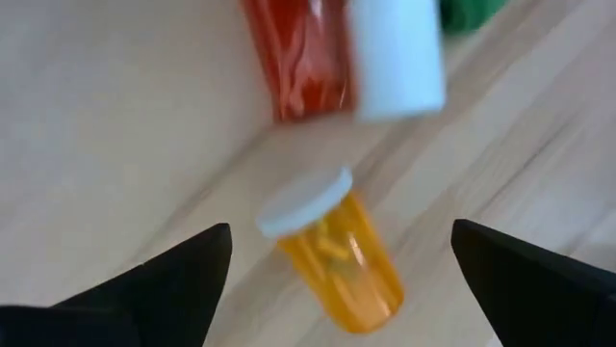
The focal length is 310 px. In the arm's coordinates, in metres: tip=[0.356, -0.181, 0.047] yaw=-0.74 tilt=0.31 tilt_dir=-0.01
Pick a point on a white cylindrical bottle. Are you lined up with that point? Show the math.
White cylindrical bottle: at (395, 29)
Spot straight below the gripper: (325, 217)
Offset right in the picture ≈ 0.027 m
Offset up in the picture ≈ 0.073 m
Picture right, in the arm's axes = (cos(yaw), sin(yaw)) = (cos(-0.74), sin(-0.74)) = (0.738, -0.674)
Picture up, in the arm's axes = (-sin(yaw), cos(yaw)) = (0.674, 0.738)
Move = offset right × picture right + offset up × picture up = 0.027 × (0.738, -0.674) + 0.073 × (0.674, 0.738) = (0.069, 0.036) m
Target = tip + move = (0.356, -0.181) + (0.069, 0.036) = (0.425, -0.145) m
Length of the move = √(0.069² + 0.036²) = 0.078 m
Lined up (within 0.02 m)? 0.078 ≥ 0.02, so no
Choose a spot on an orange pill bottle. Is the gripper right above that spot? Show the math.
Orange pill bottle: at (358, 273)
Spot straight below the gripper: (325, 217)
Offset right in the picture ≈ 0.014 m
Offset up in the picture ≈ -0.025 m
Picture right, in the arm's axes = (cos(yaw), sin(yaw)) = (cos(-0.74), sin(-0.74)) = (0.738, -0.674)
Picture up, in the arm's axes = (-sin(yaw), cos(yaw)) = (0.674, 0.738)
Move = offset right × picture right + offset up × picture up = 0.014 × (0.738, -0.674) + (-0.025) × (0.674, 0.738) = (-0.007, -0.028) m
Target = tip + move = (0.356, -0.181) + (-0.007, -0.028) = (0.349, -0.209) m
Length of the move = √((-0.007)² + (-0.028)²) = 0.029 m
Lined up (within 0.02 m)? 0.029 ≥ 0.02, so no
